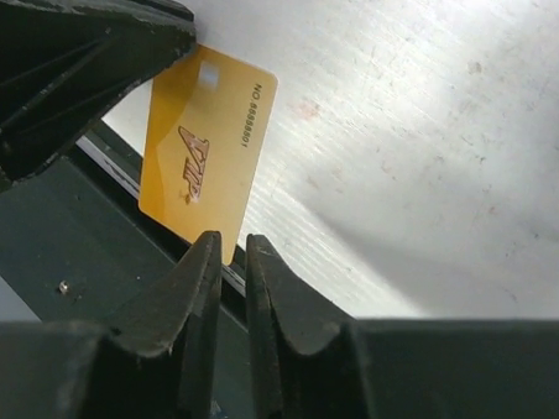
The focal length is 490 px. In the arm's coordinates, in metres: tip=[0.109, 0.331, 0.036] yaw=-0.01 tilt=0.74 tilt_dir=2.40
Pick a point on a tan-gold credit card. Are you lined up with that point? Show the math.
Tan-gold credit card: pixel (213, 99)
Spot straight below the gripper: (291, 200)
Offset right in the picture: about -0.034 m
Offset up in the picture: about 0.032 m
Picture right, in the arm's axes = (cos(yaw), sin(yaw)) = (cos(-0.01), sin(-0.01)) = (1.000, -0.010)
Picture up, in the arm's axes = (-sin(yaw), cos(yaw)) = (0.010, 1.000)
Move = offset right * picture right + offset up * picture up = -0.034 * (1.000, -0.010) + 0.032 * (0.010, 1.000) = (-0.034, 0.032) m
Target = tip + move = (0.109, 0.331) + (-0.034, 0.032) = (0.075, 0.363) m
Length of the move = sqrt((-0.034)^2 + 0.032^2) = 0.047 m
Lined up (within 0.02 m)? 0.047 >= 0.02, so no
